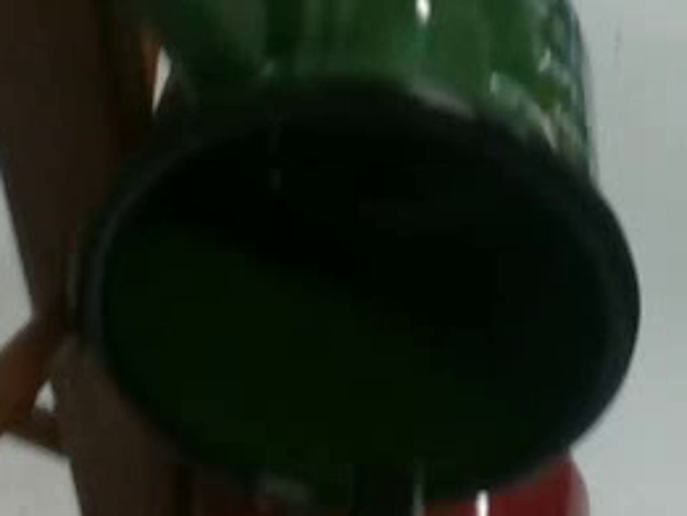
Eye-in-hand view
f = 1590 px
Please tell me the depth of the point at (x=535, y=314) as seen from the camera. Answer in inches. Close to 11.1 in.
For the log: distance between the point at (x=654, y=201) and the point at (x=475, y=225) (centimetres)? Just about 30.3 cm.
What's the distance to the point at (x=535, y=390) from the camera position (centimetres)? It's roughly 27.5 cm from the lens.
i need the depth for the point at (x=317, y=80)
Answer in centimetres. Roughly 23.6 cm.
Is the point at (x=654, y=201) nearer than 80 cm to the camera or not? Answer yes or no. yes
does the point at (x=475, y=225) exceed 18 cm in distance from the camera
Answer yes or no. yes
